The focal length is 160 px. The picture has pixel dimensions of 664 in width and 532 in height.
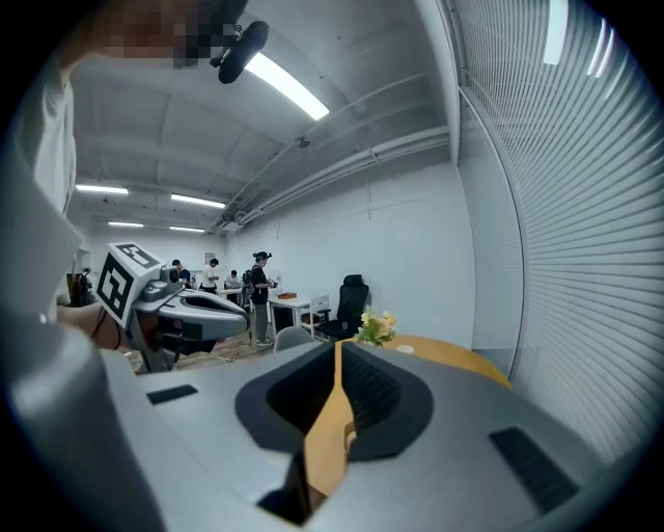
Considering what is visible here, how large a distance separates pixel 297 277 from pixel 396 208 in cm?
235.3

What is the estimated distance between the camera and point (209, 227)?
15.052 ft

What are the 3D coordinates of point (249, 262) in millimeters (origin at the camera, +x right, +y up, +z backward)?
(-2676, 67, -4515)

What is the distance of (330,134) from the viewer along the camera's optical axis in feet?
6.840

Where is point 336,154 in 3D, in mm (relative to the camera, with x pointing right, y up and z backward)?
(22, 2088, -2611)

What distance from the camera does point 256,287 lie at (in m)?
2.383

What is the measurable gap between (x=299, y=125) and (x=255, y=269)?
8.305 feet

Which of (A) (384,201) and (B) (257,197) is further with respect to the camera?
(B) (257,197)

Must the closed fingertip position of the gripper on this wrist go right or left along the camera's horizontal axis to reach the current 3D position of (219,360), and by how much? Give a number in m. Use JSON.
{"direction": "left", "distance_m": 1.657}

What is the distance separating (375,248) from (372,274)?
1.317 ft

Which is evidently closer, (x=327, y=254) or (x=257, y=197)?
(x=327, y=254)

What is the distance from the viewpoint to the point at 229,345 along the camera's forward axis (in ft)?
7.373

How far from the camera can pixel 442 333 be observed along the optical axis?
67.42 inches

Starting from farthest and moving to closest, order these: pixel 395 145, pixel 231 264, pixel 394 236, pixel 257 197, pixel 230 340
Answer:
pixel 231 264 > pixel 257 197 > pixel 230 340 > pixel 394 236 > pixel 395 145

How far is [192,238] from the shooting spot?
466.2 centimetres

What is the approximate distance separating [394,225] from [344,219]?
885 millimetres

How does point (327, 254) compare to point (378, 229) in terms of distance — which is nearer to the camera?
point (378, 229)

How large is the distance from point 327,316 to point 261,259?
4.668ft

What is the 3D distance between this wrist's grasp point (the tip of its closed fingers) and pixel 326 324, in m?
2.273

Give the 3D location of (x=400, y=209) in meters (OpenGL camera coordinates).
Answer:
(0.964, 0.812, -2.139)

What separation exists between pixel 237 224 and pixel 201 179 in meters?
1.754

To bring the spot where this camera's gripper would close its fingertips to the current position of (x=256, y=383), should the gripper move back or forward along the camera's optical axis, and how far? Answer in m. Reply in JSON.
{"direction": "back", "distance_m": 0.053}

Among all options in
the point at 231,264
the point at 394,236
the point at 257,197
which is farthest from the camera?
the point at 231,264

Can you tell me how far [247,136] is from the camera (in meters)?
2.252

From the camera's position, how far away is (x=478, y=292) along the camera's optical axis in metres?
1.269

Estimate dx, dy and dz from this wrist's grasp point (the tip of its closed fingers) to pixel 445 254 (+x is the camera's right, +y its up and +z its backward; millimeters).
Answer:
(1402, 185, -1638)

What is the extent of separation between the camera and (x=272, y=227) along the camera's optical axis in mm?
3895
